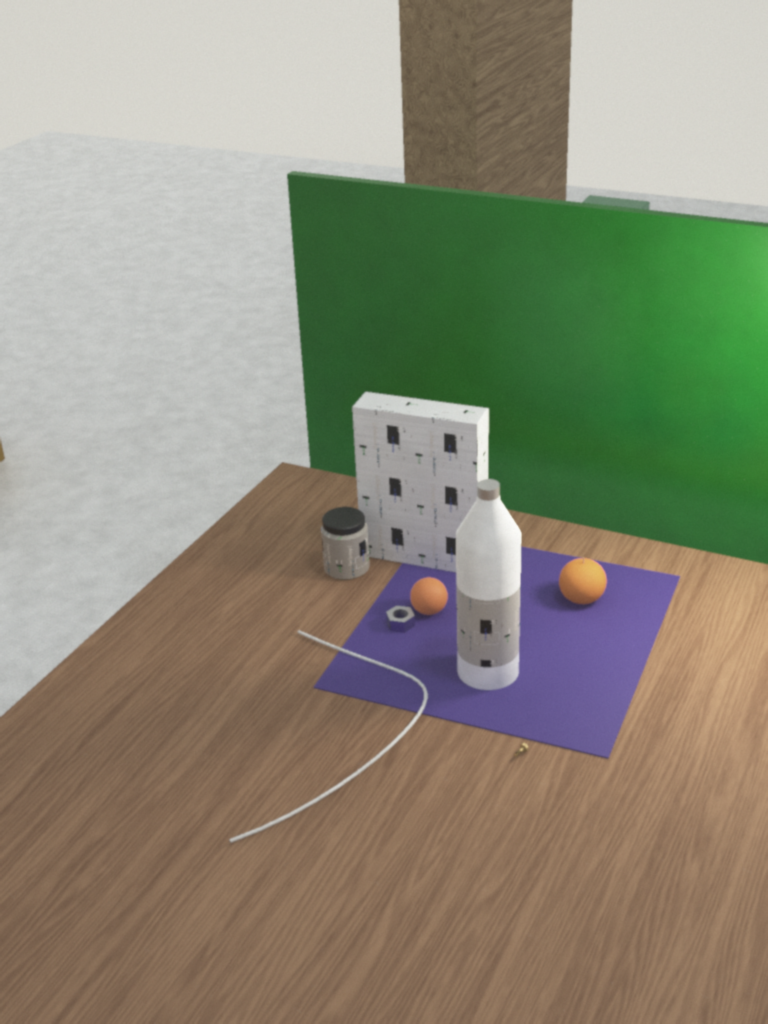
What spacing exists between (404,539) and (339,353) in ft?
1.55

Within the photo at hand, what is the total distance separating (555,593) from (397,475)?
309 millimetres

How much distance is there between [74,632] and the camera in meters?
3.34

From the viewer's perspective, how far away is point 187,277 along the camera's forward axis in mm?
5459

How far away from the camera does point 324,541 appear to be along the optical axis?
2.09m

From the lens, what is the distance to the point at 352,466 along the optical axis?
254.2 cm

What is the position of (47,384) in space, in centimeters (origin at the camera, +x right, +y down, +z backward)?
(-118.7, -45.0, -461.8)

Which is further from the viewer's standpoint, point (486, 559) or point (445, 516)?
point (445, 516)

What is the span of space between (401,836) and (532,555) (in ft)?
2.16

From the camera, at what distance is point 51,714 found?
1.85 m

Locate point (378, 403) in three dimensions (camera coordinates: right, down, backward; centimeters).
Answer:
(-0.9, -16.8, -202.8)

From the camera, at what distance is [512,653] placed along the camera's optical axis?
1.84 m

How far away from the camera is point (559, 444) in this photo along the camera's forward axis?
2.31m

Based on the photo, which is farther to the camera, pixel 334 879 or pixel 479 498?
pixel 479 498

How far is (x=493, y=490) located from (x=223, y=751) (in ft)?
1.66

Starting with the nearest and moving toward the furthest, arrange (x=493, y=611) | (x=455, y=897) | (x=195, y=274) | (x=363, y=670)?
1. (x=455, y=897)
2. (x=493, y=611)
3. (x=363, y=670)
4. (x=195, y=274)

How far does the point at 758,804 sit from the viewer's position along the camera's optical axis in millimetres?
1645
